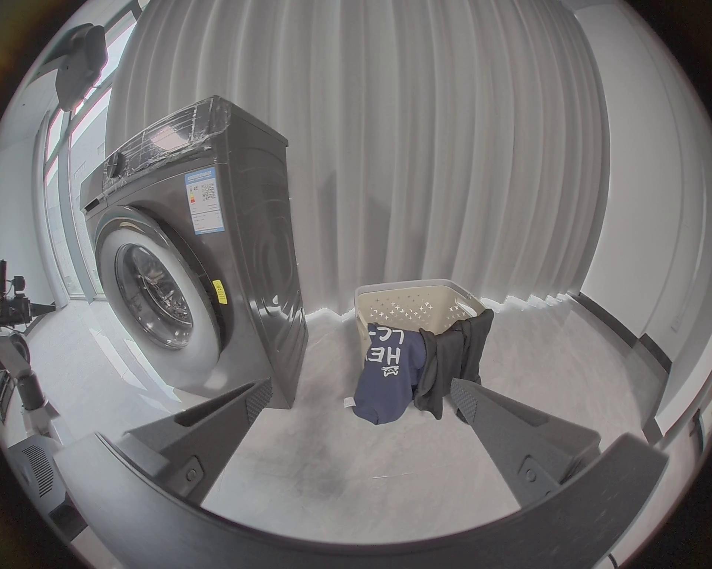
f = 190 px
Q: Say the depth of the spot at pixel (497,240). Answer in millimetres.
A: The depth is 859 millimetres.
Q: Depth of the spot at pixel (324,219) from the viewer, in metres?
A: The depth is 0.84 metres.
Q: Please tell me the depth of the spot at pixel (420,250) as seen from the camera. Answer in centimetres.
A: Around 90 centimetres.
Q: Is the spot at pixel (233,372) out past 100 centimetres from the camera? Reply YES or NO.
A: NO
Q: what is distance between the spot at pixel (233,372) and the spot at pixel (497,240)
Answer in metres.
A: Looks like 1.25 metres.
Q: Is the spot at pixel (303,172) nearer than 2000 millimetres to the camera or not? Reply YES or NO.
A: YES
